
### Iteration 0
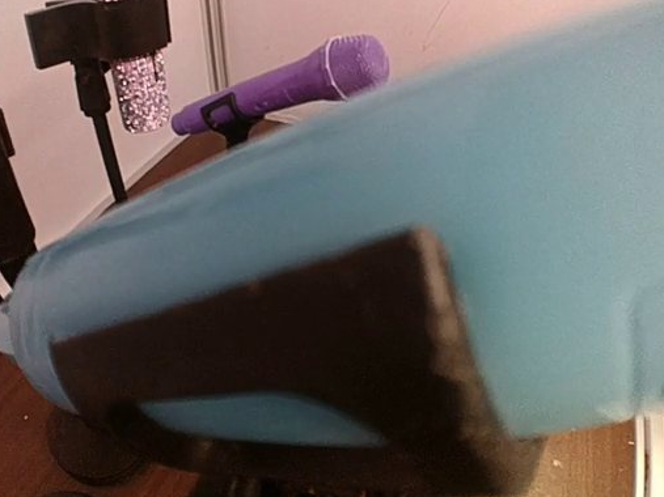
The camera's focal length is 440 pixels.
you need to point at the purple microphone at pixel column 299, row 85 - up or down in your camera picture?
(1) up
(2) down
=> 1

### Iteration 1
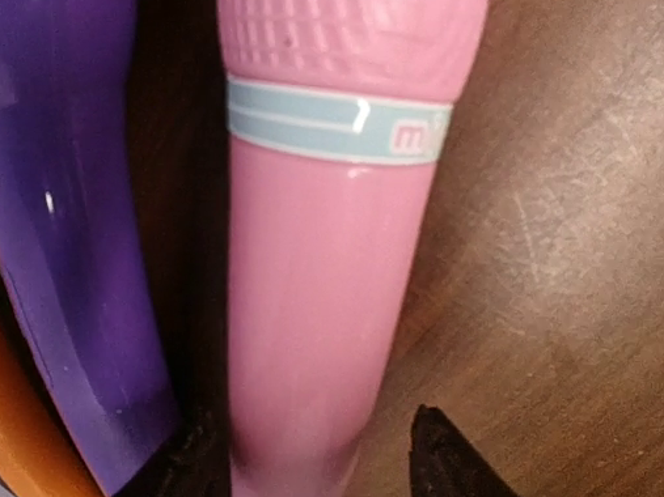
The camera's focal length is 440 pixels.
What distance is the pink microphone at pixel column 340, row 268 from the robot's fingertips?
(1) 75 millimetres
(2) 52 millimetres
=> 2

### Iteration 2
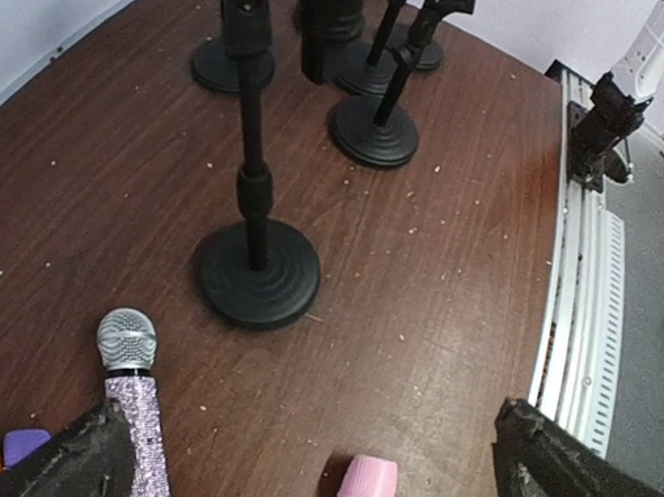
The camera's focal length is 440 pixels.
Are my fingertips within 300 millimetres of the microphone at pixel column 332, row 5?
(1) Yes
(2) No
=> 1
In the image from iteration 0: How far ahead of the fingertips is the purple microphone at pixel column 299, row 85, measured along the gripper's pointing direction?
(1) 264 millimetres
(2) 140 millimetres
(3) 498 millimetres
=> 1
